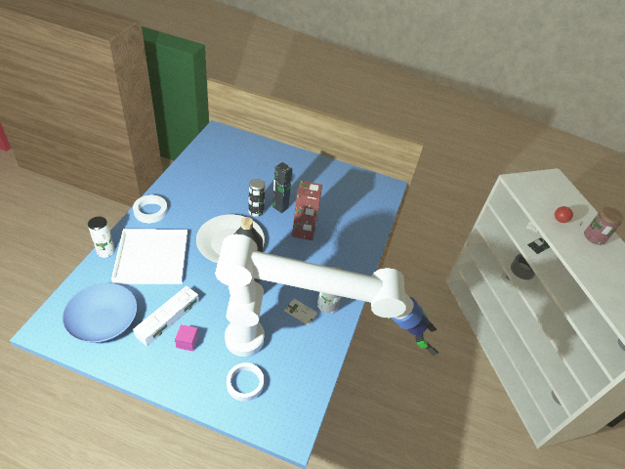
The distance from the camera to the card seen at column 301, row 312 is 1.48 m.
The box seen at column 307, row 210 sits 1.57 m from the camera.
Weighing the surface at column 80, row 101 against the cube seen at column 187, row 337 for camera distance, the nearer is the cube seen at column 187, row 337.
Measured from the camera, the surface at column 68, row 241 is 2.45 m away.
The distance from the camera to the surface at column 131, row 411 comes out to 1.93 m.
